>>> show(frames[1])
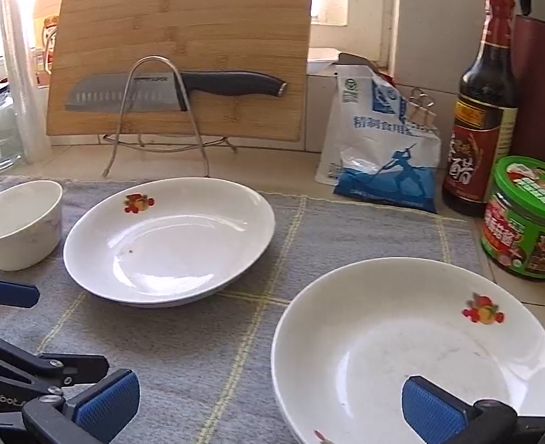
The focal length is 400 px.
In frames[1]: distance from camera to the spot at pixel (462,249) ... 36.3 centimeters
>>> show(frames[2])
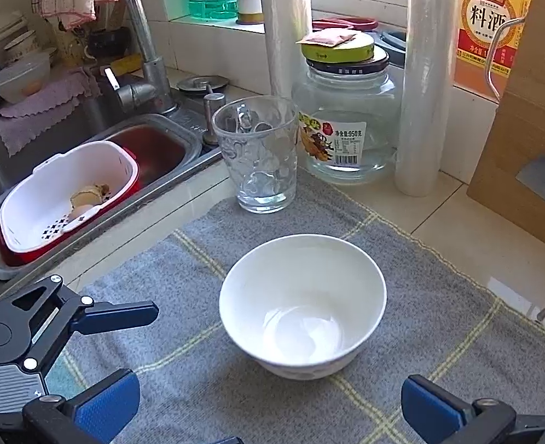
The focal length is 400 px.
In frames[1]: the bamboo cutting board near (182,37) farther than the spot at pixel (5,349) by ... 29.1 centimeters
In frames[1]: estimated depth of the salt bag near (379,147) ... 42.3 centimeters
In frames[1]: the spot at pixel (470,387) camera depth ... 22.7 centimeters
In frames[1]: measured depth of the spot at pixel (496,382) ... 22.3 centimeters
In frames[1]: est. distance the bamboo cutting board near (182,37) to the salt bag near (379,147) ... 26.4 centimeters
